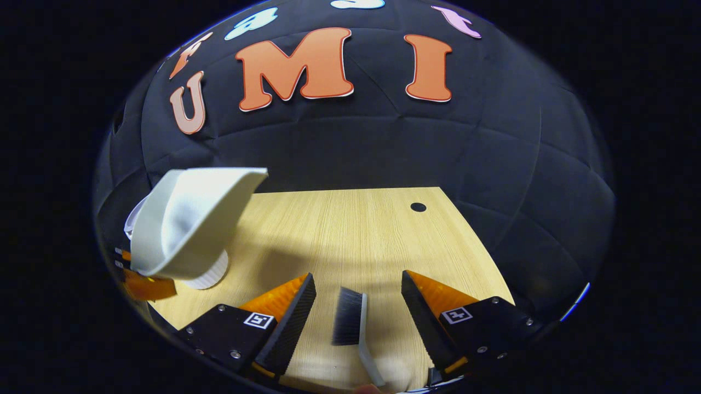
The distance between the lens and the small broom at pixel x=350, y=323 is 0.206 meters.
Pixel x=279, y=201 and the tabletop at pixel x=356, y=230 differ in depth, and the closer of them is the tabletop at pixel x=356, y=230.
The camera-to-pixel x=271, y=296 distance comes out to 0.100 meters.
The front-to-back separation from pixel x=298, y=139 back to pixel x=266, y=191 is 0.104 meters.
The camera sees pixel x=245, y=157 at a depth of 0.503 meters.
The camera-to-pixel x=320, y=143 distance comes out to 0.494 meters.
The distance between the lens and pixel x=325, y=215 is 0.464 meters.
